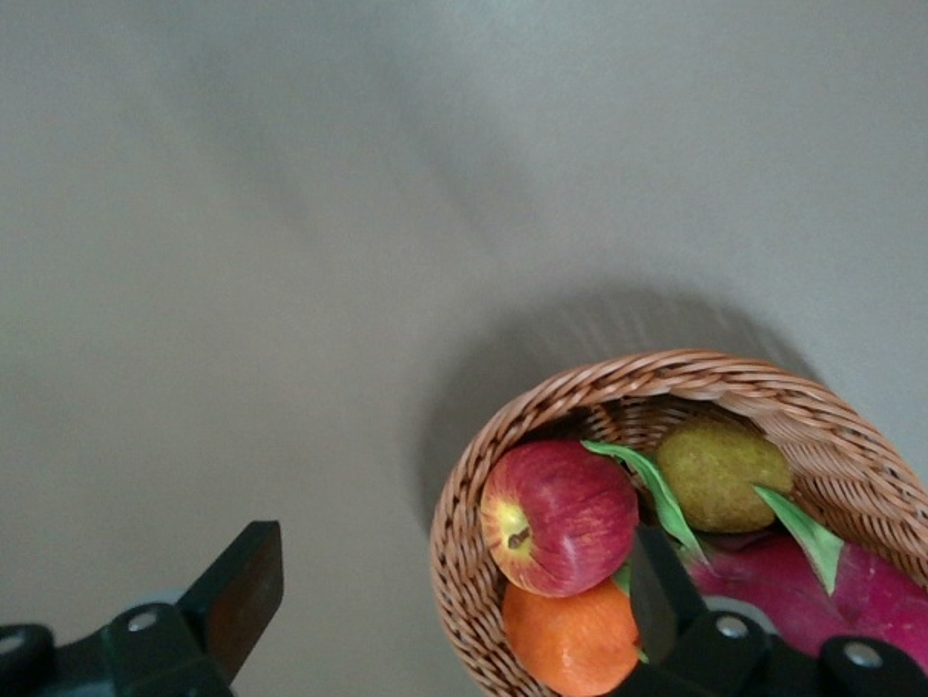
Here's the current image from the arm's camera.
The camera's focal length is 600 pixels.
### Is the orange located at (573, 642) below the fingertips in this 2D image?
yes

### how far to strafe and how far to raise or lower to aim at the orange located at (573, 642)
4.8 centimetres right, then 9.7 centimetres down

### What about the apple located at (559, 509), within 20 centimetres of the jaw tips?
yes

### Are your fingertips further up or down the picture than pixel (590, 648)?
up

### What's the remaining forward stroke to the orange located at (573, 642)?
11.4 centimetres

